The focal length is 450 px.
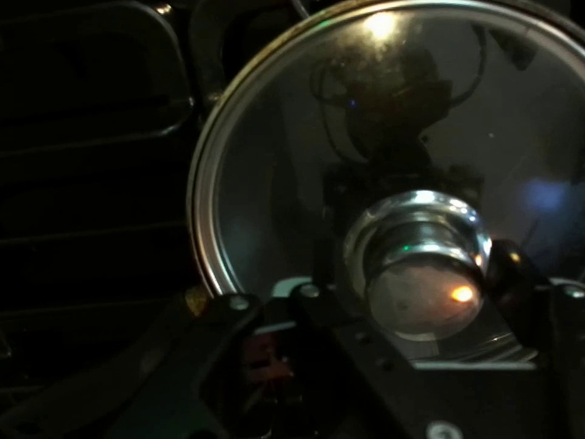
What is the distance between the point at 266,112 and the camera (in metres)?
0.180

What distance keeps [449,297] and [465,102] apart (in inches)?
2.99

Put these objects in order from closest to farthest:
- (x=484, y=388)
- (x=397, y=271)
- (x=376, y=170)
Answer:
(x=484, y=388) < (x=397, y=271) < (x=376, y=170)

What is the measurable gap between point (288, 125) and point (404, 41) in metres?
0.055

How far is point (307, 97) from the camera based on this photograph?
17.6 cm

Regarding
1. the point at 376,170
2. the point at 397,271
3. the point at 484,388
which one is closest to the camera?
the point at 484,388

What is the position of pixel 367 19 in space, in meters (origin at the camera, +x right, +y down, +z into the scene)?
(0.026, -0.071, 0.157)

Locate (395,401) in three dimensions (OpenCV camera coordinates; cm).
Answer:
(1.7, 3.1, 7.5)

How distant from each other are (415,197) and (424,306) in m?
0.044

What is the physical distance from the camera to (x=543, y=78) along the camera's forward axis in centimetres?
16.2

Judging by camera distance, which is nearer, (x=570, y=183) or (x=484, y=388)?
(x=484, y=388)

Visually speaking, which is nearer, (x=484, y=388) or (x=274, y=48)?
(x=484, y=388)

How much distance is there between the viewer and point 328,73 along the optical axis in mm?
169

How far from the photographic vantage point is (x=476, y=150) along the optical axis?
179 mm

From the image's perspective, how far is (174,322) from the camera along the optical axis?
0.778 feet

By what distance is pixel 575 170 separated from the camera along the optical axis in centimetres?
17.8

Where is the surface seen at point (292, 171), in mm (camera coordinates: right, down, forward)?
(0, -21, 194)

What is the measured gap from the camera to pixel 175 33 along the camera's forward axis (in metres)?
0.237

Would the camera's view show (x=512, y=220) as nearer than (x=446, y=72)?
No

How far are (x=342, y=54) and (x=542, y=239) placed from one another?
0.122 metres

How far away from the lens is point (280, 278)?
22.2cm

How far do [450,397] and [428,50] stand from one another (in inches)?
4.90
